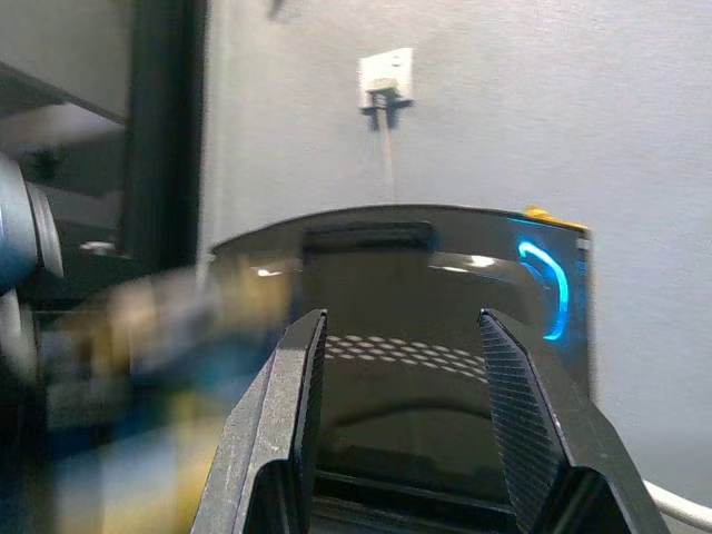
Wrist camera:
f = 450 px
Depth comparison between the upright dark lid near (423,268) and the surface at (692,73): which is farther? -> the surface at (692,73)
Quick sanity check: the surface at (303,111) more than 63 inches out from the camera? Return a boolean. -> false
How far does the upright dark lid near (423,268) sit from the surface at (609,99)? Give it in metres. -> 0.343 metres
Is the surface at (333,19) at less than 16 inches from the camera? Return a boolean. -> false
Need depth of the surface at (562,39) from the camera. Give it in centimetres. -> 57.6 centimetres
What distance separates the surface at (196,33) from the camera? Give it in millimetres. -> 749 millimetres
